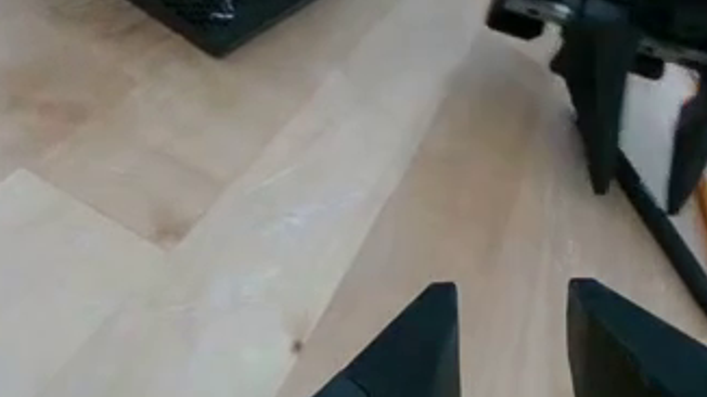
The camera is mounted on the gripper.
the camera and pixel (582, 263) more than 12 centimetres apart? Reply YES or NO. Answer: YES
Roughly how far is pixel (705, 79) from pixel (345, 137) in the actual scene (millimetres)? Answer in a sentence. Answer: From pixel (705, 79) to pixel (345, 137) it is 186 millimetres.
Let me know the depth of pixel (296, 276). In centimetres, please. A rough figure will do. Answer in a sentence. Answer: Looking through the camera, pixel (296, 276) is about 22 centimetres away.
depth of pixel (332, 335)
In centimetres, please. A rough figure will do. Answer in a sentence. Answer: The camera is separated from pixel (332, 335) by 21 centimetres.
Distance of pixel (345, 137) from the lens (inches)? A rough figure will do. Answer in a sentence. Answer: Pixel (345, 137) sits 11 inches from the camera.
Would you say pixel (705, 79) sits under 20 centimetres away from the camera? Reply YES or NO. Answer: NO
